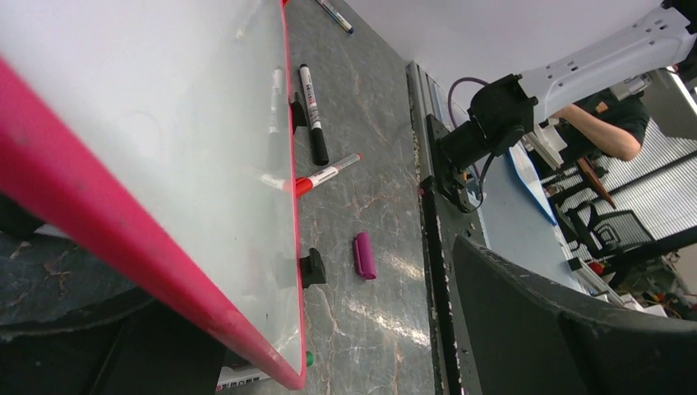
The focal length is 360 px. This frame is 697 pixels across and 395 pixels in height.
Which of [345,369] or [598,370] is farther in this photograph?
[345,369]

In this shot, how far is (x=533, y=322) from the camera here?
0.08 meters

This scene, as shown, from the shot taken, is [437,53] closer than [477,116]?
No

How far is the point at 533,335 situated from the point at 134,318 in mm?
88

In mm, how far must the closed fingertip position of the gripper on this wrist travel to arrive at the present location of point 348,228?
173

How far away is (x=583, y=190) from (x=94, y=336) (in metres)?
4.36

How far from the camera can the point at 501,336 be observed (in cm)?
9.9

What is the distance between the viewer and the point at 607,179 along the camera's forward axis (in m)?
3.63

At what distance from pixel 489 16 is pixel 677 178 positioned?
3.66 meters

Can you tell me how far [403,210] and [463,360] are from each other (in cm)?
16.6

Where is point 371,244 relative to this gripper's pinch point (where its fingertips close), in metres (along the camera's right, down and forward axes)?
(0.018, 0.024, 0.185)

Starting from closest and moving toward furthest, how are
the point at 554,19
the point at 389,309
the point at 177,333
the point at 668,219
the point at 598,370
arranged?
the point at 598,370, the point at 177,333, the point at 389,309, the point at 554,19, the point at 668,219

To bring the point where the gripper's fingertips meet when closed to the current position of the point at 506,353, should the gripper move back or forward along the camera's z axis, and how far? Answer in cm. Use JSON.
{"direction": "back", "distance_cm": 5.3}

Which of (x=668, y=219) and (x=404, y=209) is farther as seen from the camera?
(x=668, y=219)

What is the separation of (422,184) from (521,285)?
402 mm

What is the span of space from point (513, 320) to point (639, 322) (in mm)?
34

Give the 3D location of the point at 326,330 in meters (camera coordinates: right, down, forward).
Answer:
(-0.019, 0.091, 0.247)

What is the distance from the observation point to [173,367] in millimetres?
89

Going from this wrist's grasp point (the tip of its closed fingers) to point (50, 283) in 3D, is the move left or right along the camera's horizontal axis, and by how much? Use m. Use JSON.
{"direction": "left", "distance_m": 0.131}

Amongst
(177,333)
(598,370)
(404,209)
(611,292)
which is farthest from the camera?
(611,292)

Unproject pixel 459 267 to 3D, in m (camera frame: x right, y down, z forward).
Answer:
(0.041, 0.027, 0.138)

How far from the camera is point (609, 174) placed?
363.1 cm

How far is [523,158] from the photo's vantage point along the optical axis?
103.0cm

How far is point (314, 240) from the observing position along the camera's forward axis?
283mm

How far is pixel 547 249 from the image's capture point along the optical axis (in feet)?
2.51

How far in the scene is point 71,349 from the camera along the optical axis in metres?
0.06

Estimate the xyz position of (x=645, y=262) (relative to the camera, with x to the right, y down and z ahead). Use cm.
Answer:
(245.9, 53.8, 297.5)
